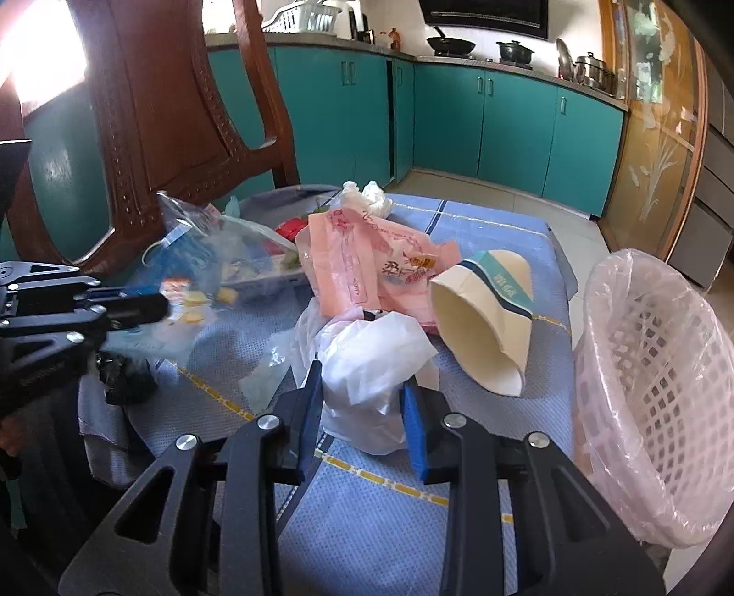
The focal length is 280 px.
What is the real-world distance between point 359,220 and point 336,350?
0.354 ft

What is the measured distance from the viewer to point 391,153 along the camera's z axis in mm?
1353

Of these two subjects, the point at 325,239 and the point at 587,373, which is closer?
the point at 587,373

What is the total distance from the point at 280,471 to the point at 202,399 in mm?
145

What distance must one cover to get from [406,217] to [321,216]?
0.577 feet

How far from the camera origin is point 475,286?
0.484 feet

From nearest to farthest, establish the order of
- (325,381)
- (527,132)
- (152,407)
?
(325,381) → (152,407) → (527,132)

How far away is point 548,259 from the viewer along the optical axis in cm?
25.9

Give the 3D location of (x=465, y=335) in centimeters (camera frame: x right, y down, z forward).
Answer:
(5.8, 2.2, 15.1)

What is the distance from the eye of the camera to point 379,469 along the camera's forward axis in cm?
13.3

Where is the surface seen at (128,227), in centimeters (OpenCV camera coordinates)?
(-23.4, -7.0, 20.2)

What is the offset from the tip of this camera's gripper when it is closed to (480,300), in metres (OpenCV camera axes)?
(0.061, -0.035, 0.013)

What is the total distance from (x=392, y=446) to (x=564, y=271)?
1.215 ft

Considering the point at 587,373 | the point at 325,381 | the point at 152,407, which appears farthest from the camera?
the point at 152,407

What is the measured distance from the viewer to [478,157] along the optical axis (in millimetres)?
1434

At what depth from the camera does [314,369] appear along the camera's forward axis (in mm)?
108

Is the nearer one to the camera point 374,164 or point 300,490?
point 300,490

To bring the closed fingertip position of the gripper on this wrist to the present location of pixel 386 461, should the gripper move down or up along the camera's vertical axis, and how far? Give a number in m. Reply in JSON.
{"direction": "down", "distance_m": 0.054}

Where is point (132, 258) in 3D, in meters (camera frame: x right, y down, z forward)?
(-0.232, -0.039, 0.212)

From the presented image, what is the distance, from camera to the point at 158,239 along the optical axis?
0.242 m

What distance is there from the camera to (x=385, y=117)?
117.3 centimetres

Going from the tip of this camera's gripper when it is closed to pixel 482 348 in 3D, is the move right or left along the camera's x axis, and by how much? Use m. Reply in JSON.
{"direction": "right", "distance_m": 0.068}

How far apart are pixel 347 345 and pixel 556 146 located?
172.7 cm

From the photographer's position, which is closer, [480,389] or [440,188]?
[480,389]

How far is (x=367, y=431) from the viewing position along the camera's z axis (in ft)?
0.371

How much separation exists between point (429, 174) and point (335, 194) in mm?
1452

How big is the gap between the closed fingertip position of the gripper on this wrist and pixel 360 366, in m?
0.031
